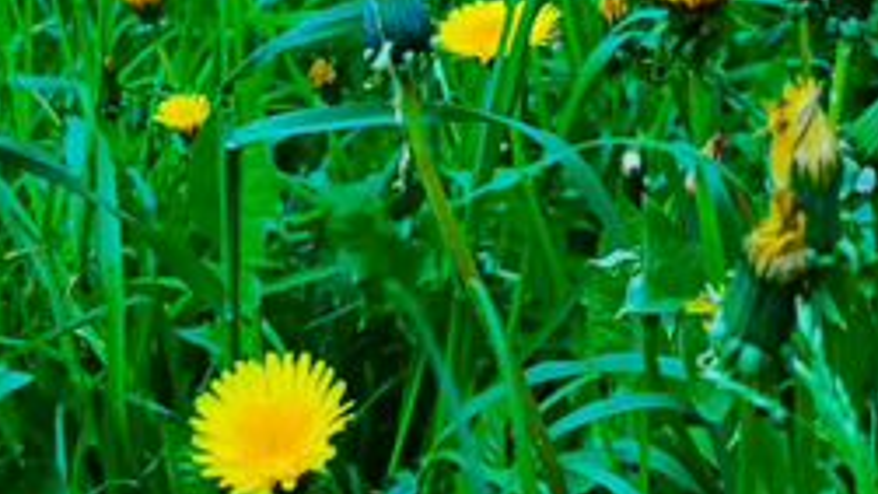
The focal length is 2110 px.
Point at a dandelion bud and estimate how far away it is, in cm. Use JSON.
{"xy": [767, 282], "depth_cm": 35.0}
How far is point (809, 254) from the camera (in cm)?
34.7
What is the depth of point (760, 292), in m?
0.35
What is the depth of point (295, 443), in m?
0.44
